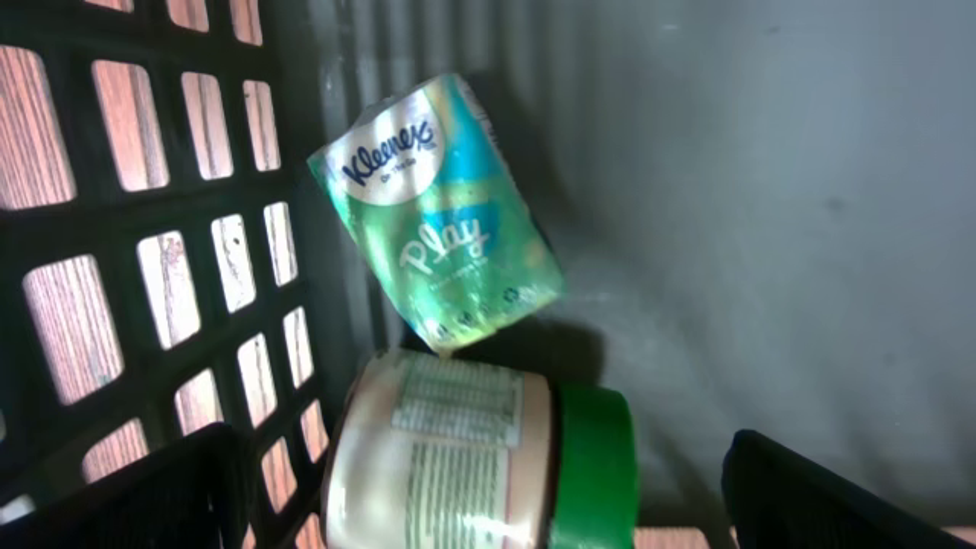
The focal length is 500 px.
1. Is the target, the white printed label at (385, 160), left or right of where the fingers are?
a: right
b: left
b: left
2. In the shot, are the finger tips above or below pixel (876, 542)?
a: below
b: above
b: above
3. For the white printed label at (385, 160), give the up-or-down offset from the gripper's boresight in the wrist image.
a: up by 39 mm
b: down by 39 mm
a: up by 39 mm
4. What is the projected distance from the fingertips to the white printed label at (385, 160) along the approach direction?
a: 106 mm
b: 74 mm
b: 74 mm
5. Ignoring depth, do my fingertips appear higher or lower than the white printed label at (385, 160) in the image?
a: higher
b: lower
b: lower
